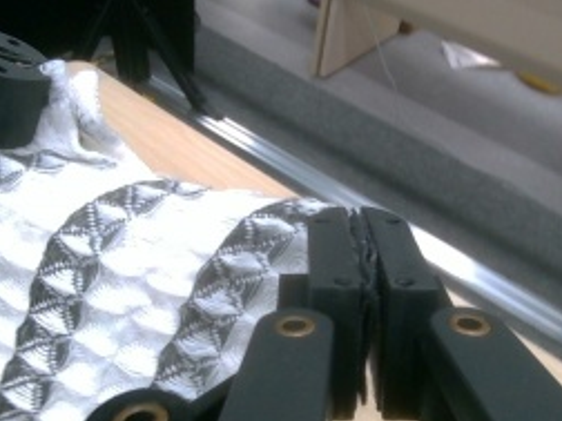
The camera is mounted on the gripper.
farther one between the cloth at (59, 281) and the spot at (500, 116): spot at (500, 116)
further back: the spot at (61, 223) or the spot at (92, 30): spot at (92, 30)
depth at the spot at (288, 288) (cm): 8.5
the spot at (54, 170) vs the spot at (431, 219) closest: spot at (54, 170)
estimated depth of the spot at (554, 277) (cm): 128.6
distance the spot at (431, 219) to the cloth at (59, 281) (cm): 137.1
